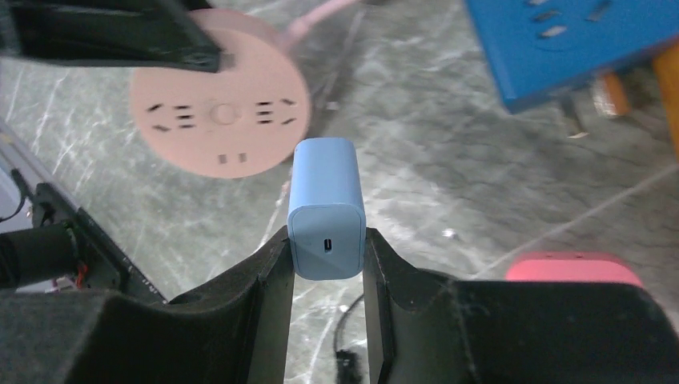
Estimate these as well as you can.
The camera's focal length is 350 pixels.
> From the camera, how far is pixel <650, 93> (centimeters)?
Seen from the camera, pixel <650, 93> lies at a depth of 15.5cm.
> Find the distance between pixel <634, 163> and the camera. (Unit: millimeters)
Pixel <634, 163> lies at roughly 161mm from the camera.
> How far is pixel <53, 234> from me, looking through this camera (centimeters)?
The camera sees pixel <53, 234> at a depth of 38.7cm.
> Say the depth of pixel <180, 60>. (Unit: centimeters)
Pixel <180, 60> has a depth from the camera of 16.8cm.
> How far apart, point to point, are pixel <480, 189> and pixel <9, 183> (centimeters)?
Between pixel <480, 189> and pixel <9, 183>, the distance is 63.9cm.
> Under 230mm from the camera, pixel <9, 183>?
No
